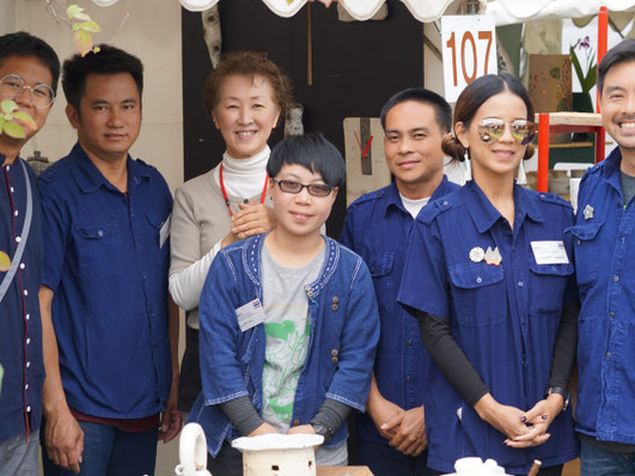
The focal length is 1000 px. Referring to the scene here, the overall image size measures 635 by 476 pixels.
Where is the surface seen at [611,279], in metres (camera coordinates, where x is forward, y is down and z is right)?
(2.48, 0.10, 0.73)

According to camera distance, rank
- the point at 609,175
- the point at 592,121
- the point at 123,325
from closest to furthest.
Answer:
the point at 609,175 < the point at 123,325 < the point at 592,121

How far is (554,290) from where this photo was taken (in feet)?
8.55

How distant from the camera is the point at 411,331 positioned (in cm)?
294

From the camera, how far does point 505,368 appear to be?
2.57m

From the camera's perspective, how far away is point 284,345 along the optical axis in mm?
2666

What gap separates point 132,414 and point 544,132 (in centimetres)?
179

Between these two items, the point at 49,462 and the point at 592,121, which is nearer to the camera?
the point at 49,462

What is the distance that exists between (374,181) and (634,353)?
6.63 feet

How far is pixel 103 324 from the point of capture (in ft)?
10.2

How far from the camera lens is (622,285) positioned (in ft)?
8.06

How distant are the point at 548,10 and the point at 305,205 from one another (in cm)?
210

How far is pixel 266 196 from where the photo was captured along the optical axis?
10.2 ft

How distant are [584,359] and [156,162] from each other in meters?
2.68

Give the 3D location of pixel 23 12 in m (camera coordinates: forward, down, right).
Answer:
(4.59, -1.02, -1.34)

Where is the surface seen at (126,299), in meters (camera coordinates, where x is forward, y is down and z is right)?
(3.13, 0.19, -0.60)

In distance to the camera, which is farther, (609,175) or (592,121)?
(592,121)

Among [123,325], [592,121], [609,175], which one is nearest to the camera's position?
[609,175]

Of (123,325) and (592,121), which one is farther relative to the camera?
(592,121)

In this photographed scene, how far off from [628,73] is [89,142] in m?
1.66

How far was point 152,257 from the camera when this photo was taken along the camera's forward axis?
3.20 meters

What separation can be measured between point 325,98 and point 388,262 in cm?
163

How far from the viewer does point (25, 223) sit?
286 cm
